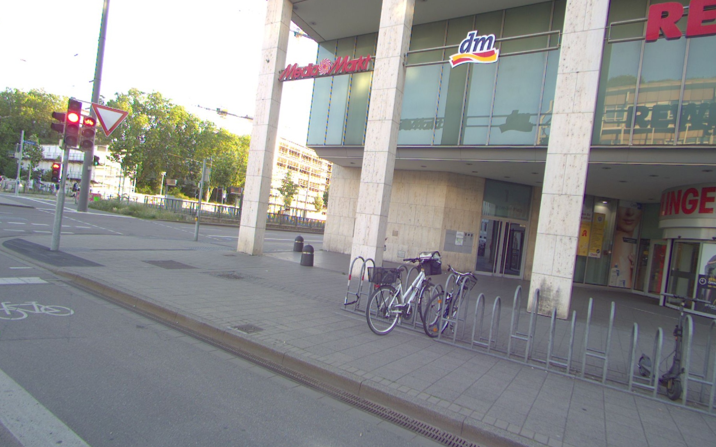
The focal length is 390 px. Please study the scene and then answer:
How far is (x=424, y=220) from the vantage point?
17157mm

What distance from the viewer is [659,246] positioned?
60.1 ft

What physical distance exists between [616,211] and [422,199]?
10786 millimetres

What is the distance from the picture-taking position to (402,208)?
58.1 feet

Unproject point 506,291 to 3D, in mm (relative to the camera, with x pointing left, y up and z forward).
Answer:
(-4840, -2136, 12458)

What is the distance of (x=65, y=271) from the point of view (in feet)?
23.6

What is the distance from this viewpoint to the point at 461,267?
55.5ft

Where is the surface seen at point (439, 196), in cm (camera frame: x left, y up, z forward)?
(-360, 115, 1690)

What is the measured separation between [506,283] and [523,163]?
461 centimetres

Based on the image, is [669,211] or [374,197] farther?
[669,211]

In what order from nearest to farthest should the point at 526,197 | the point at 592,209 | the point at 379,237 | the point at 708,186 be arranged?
the point at 379,237 → the point at 708,186 → the point at 592,209 → the point at 526,197

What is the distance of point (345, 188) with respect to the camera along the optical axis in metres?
19.2

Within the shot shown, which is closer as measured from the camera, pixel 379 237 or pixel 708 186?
pixel 379 237

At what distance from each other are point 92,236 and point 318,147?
9.17 metres

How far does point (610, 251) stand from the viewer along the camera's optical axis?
59.1ft

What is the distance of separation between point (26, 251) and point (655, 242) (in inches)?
900

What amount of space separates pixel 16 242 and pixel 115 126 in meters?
3.98

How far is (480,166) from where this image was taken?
1457 cm

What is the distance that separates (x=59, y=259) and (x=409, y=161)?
453 inches

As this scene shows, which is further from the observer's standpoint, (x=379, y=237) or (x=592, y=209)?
(x=592, y=209)

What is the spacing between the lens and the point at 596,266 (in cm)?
2059

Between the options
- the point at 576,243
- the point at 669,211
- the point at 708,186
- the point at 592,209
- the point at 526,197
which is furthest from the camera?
the point at 526,197

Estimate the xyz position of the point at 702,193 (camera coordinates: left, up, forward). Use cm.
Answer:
(-1109, 91, 1234)
